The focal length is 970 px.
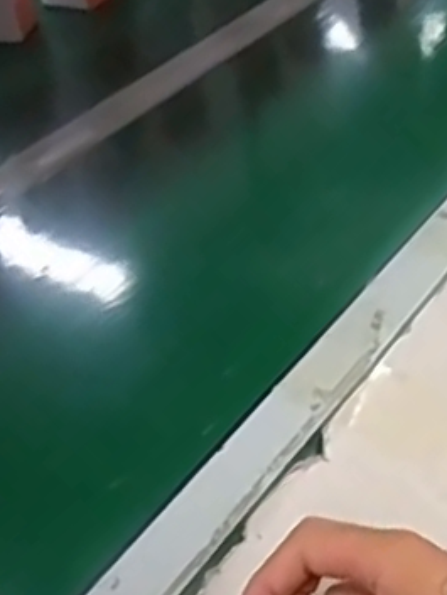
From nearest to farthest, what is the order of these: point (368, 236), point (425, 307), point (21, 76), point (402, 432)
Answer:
point (402, 432), point (425, 307), point (21, 76), point (368, 236)

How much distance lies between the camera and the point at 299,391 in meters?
0.56

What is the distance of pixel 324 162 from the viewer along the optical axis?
1.48 m

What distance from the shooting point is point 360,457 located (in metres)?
0.52

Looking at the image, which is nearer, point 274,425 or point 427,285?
point 274,425

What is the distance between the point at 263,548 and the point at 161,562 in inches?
2.01

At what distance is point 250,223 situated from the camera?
1.46 meters

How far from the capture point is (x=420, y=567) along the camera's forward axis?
378 mm

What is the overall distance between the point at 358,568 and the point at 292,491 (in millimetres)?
117

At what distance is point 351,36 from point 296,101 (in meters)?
0.14

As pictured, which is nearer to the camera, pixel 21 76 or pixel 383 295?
pixel 383 295

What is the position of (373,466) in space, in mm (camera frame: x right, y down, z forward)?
(81, 91, 514)

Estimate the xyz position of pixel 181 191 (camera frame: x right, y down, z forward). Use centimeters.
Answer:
(-5.7, -15.0, 139.5)

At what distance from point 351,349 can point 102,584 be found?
204 millimetres

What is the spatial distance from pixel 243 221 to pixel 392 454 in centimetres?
96.4

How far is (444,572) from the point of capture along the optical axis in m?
0.38

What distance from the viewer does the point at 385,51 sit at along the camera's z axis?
4.983ft

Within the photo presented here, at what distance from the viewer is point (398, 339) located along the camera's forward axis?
58.9cm

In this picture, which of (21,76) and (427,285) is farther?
(21,76)

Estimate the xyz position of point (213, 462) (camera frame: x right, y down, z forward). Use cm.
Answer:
(-0.5, 9.0, 53.0)

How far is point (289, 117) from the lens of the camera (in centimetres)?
142.6

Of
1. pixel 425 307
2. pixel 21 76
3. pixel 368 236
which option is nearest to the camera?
pixel 425 307

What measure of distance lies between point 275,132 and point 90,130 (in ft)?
1.95
